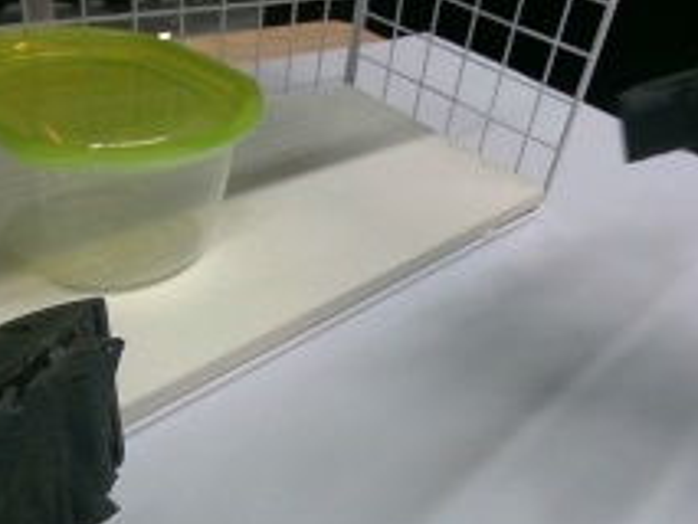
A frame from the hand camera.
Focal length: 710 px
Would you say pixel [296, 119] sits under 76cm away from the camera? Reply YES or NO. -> YES
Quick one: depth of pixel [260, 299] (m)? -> It's roughly 0.271m from the lens.
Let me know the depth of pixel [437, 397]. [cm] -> About 26.2cm from the camera.
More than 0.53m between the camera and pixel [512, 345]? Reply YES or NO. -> NO
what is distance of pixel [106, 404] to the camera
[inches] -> That's 3.4in.
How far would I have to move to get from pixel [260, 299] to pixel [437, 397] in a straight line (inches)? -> They're about 3.0in apart.
